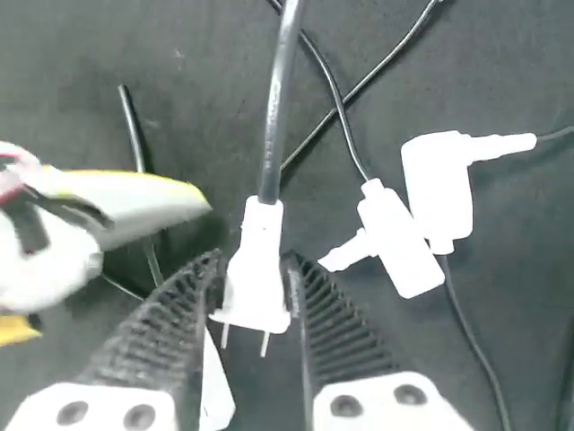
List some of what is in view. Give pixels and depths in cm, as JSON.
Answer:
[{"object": "plug", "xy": [256, 283], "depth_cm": 12.8}]

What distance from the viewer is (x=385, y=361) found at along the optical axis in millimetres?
87

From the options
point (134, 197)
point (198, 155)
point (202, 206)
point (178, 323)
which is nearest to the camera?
point (178, 323)

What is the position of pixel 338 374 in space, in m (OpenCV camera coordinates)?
(0.012, 0.034, 0.084)

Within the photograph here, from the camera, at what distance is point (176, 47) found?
229 mm

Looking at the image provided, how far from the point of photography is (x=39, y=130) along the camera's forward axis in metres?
0.235

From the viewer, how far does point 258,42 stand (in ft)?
0.735

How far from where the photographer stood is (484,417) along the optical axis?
0.205 metres

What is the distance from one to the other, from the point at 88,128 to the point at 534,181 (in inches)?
9.49

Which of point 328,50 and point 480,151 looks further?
point 328,50

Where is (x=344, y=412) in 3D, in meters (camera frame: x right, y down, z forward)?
(0.012, 0.038, 0.076)

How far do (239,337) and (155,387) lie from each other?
0.144 metres

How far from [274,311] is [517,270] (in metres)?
0.145

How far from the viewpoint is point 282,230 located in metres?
0.217

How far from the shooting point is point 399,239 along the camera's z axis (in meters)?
0.187

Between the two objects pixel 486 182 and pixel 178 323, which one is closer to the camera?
pixel 178 323

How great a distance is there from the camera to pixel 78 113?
9.18 inches

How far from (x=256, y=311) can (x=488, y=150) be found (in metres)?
0.134
